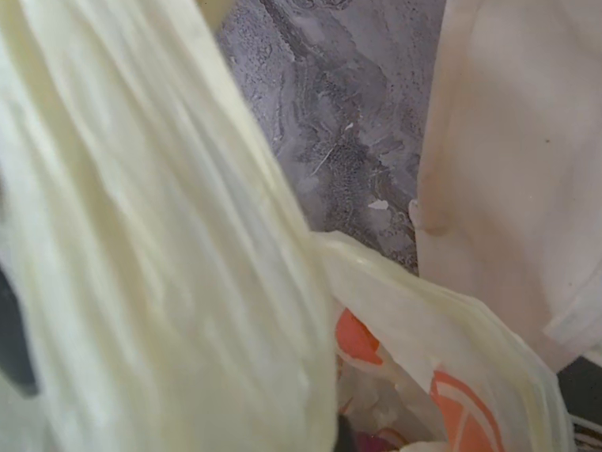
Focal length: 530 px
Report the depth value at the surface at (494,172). Approximately 221 mm.
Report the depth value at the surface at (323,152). Approximately 371 mm.
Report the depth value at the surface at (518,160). Approximately 202 mm.
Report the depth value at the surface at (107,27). Approximately 59 mm.
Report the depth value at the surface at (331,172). Approximately 364 mm.
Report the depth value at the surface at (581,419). Approximately 213 mm.
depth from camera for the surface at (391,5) Close to 419 mm.
